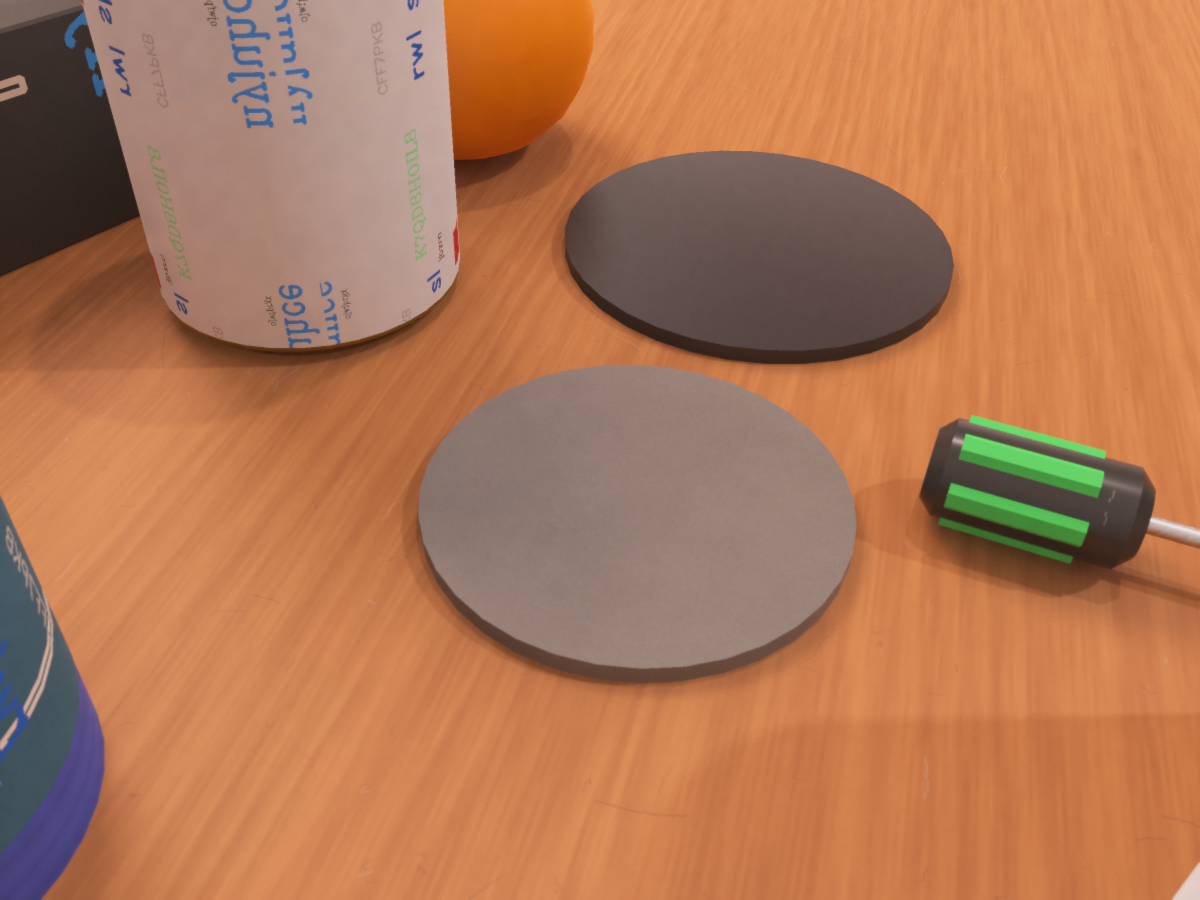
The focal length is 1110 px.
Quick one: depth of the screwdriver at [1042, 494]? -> 0.206 meters
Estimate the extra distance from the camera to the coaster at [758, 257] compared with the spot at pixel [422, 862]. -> 0.126 meters
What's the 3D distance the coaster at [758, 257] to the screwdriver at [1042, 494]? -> 0.112 meters
